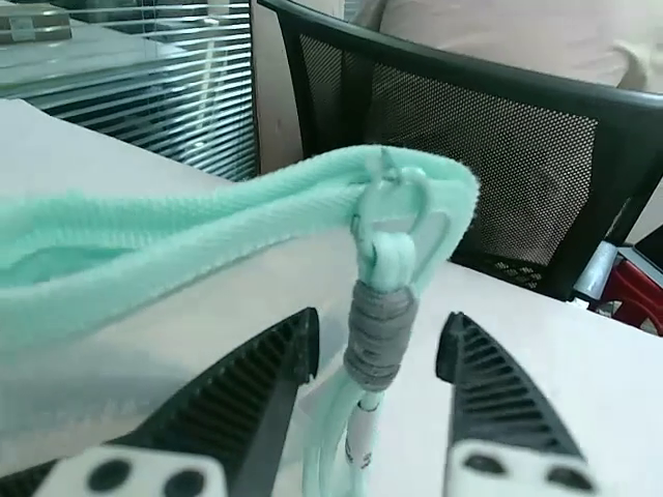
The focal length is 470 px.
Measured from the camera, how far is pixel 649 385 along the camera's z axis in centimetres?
36.6

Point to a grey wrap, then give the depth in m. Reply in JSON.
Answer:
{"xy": [377, 330], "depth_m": 0.122}

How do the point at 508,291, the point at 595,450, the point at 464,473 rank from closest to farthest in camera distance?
1. the point at 464,473
2. the point at 595,450
3. the point at 508,291

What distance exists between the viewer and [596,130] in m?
0.443

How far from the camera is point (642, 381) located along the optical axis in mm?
369

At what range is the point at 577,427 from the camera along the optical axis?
32.4 cm

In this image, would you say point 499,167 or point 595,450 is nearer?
point 595,450

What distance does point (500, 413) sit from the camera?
0.304 feet

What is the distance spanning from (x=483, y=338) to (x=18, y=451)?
259mm

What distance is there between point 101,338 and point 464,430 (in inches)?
11.73

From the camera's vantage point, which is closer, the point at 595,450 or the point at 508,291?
the point at 595,450

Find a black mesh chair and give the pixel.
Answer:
[496, 135]

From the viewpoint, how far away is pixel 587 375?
0.365m

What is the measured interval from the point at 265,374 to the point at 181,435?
2.5cm

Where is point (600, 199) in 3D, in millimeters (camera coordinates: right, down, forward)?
(282, -43, 485)

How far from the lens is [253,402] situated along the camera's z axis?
9.9 cm

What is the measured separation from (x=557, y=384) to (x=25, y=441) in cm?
35.1

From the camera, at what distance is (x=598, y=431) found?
0.324 m

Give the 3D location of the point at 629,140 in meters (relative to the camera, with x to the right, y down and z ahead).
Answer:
(0.281, -0.093, 0.436)
